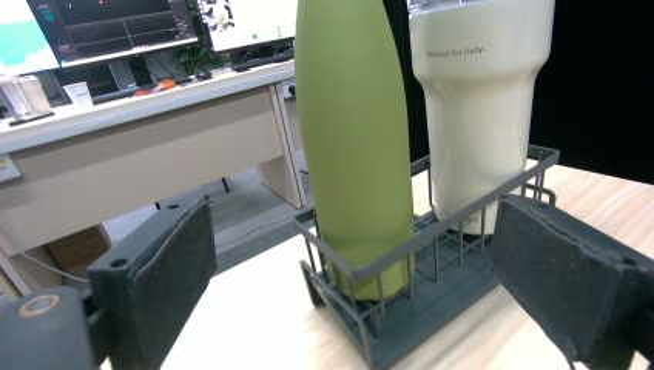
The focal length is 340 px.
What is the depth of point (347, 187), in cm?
20.8
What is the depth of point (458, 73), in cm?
23.7
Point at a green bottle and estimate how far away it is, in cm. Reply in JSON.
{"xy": [347, 74], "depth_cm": 18.0}
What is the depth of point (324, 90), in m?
0.186
